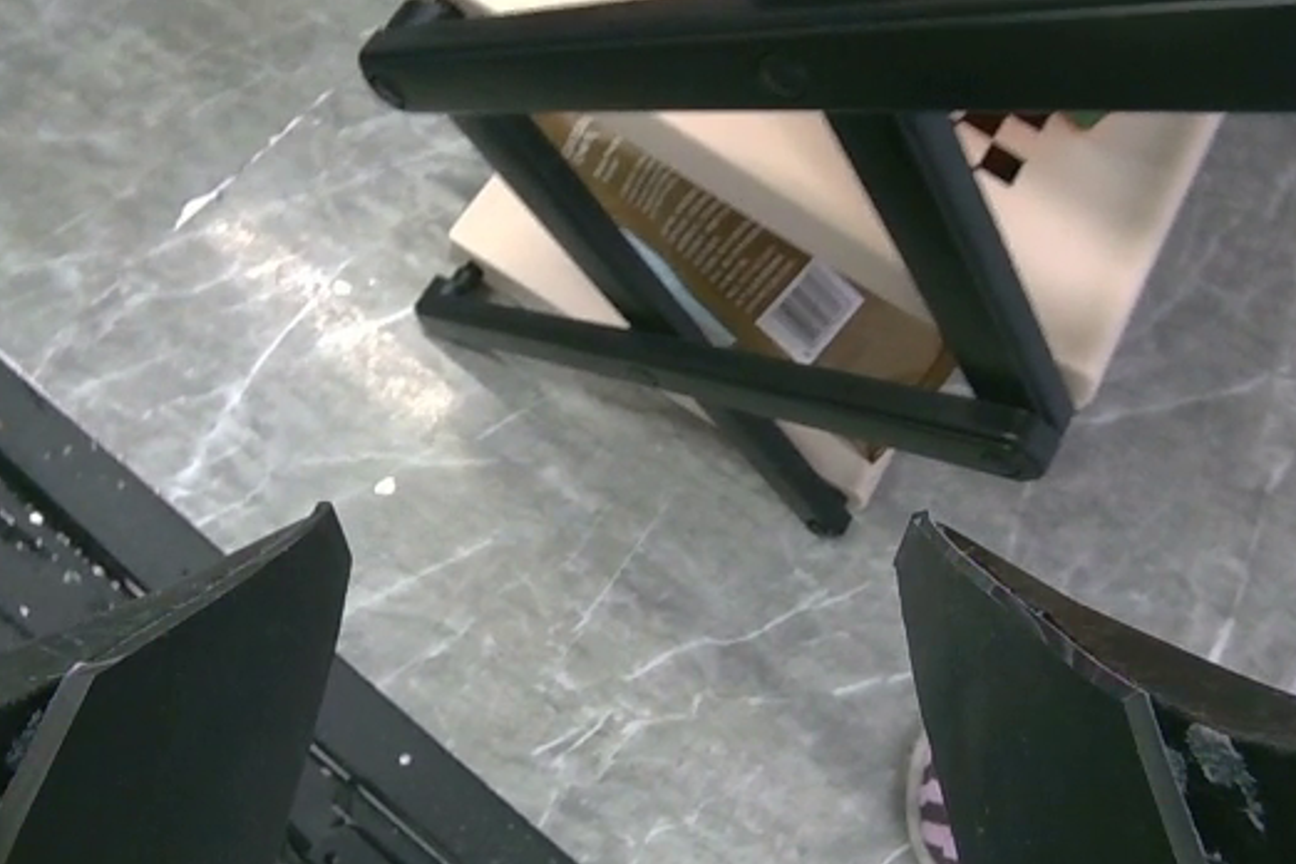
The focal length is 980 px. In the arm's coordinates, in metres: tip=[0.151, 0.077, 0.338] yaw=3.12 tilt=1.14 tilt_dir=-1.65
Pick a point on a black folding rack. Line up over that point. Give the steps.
Black folding rack: at (783, 43)
Spot straight below the gripper: (559, 640)
Gap right in the image ~ 0.033 m
Gap up in the image ~ 0.100 m
Image right, in the arm's axes = (cos(yaw), sin(yaw)) = (cos(3.12), sin(3.12)) = (-1.000, 0.022)
Image up, in the arm's axes = (-sin(yaw), cos(yaw)) = (-0.022, -1.000)
Move = gap right * image right + gap up * image up = 0.033 * (-1.000, 0.022) + 0.100 * (-0.022, -1.000) = (-0.035, -0.099) m
New position = tip + move = (0.151, 0.077) + (-0.035, -0.099) = (0.116, -0.022) m
Length of the move = sqrt((-0.035)**2 + (-0.099)**2) = 0.105 m
Lined up before moving (within 0.02 m)? 0.105 >= 0.02, so no
